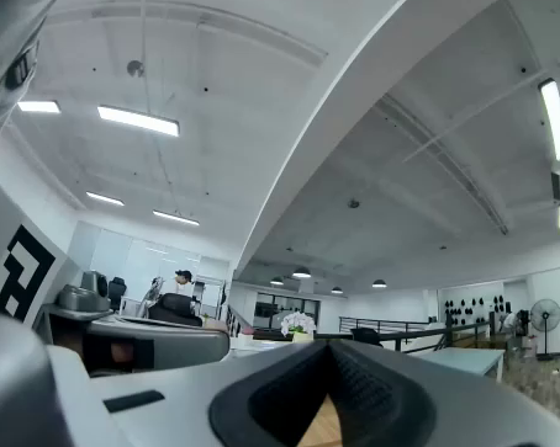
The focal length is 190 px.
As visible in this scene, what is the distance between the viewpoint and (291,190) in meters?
1.54

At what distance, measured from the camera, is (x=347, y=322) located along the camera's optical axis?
170.09 inches

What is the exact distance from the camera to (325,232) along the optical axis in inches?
156.87

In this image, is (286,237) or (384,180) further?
(286,237)

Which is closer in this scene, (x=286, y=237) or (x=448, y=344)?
(x=448, y=344)

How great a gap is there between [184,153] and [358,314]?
5574mm

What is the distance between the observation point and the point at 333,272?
5391mm

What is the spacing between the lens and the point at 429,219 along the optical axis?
2.93m

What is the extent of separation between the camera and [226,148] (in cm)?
295.1

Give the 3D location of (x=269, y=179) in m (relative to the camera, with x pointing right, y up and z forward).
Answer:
(-0.194, 0.777, 3.331)

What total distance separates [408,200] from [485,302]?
3856 mm

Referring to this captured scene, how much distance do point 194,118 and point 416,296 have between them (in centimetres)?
646.2

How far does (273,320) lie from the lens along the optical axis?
179.55 inches

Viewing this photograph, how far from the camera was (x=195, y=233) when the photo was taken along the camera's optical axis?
5273 millimetres

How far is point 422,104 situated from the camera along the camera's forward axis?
4.792 feet

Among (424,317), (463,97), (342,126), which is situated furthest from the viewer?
(424,317)

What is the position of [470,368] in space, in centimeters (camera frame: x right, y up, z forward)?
(144.1, -113.6, 68.4)

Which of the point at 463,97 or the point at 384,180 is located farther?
the point at 384,180

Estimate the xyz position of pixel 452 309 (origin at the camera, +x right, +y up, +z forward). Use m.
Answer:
(4.683, -2.331, 3.369)

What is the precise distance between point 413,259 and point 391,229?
1736 millimetres

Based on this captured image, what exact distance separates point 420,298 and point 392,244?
2103mm

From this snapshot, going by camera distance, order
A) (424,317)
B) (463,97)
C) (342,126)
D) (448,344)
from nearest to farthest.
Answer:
(342,126)
(463,97)
(448,344)
(424,317)

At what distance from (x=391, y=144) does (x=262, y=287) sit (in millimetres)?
4533
